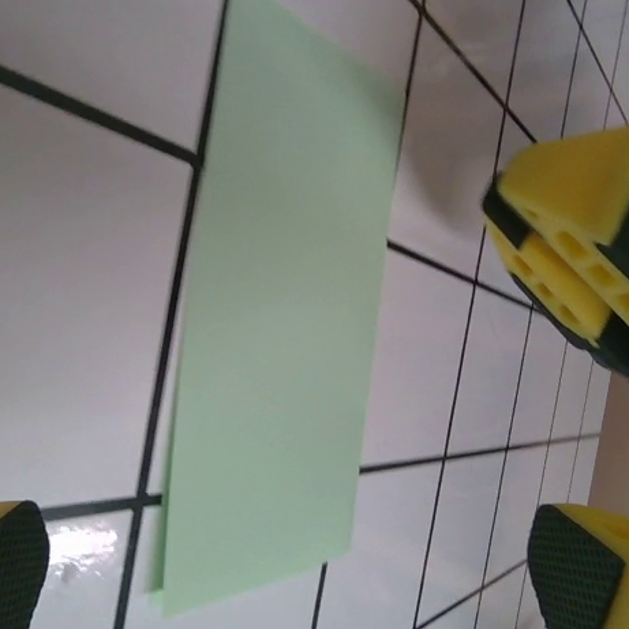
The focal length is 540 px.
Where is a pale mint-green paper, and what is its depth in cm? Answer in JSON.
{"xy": [287, 253], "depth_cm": 18.7}
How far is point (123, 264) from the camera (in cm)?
14.2
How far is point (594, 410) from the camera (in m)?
0.559
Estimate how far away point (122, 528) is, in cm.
15.2
